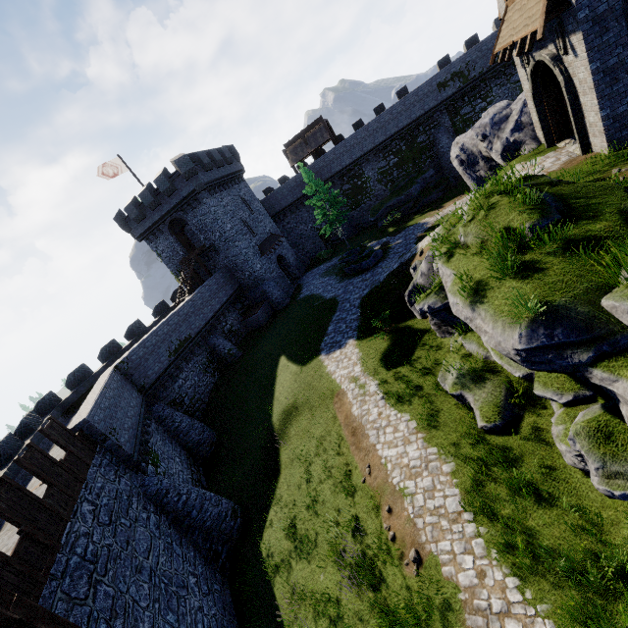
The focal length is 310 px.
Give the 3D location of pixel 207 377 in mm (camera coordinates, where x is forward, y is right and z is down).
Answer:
(26719, -9059, 5385)

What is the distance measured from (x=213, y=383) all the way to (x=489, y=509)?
75.8ft

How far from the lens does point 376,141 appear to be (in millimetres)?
36812

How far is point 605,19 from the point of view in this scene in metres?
9.34

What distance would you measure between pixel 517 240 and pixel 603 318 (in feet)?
9.67

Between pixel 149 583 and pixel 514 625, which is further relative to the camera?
pixel 149 583

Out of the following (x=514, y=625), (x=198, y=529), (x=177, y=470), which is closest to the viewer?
(x=514, y=625)

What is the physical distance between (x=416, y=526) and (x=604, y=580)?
159 inches

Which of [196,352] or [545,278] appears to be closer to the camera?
[545,278]

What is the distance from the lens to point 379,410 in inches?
521

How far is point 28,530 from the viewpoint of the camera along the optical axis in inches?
305

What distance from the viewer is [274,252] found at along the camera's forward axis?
123ft

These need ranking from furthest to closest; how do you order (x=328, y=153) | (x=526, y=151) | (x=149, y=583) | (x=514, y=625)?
(x=328, y=153)
(x=526, y=151)
(x=149, y=583)
(x=514, y=625)

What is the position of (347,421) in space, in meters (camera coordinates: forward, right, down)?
(14.62, 1.58, 5.00)

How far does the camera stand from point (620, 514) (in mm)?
6574

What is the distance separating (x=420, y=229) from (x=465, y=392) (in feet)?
69.5

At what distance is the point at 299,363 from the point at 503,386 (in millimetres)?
13106

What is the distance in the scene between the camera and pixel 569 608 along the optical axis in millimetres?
5910

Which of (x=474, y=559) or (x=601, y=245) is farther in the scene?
(x=474, y=559)

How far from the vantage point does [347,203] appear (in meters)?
41.6

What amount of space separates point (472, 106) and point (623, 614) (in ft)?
135

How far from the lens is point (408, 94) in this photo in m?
33.9

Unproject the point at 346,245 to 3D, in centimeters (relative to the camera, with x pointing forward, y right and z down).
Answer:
(3900, 408, -847)
